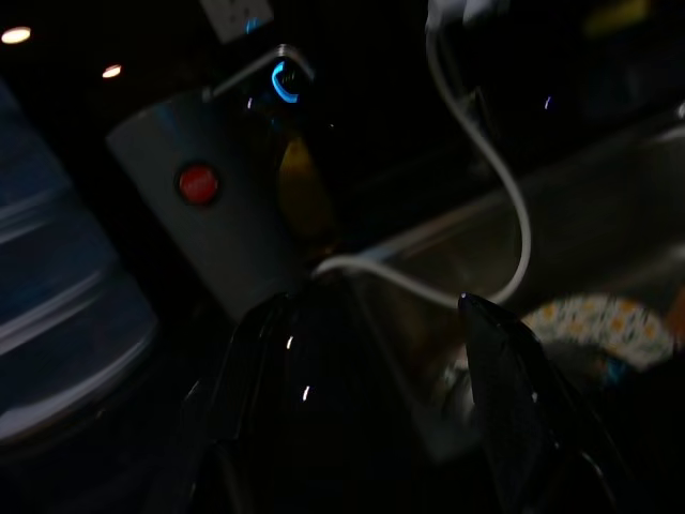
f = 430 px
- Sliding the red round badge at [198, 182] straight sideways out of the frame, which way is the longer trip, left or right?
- Right
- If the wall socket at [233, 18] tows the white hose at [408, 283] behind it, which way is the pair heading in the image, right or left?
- Left
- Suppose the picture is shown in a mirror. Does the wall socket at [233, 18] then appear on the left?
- No
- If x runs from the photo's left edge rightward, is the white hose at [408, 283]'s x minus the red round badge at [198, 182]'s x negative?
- No
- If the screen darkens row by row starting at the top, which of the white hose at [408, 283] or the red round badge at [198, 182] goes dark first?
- The red round badge
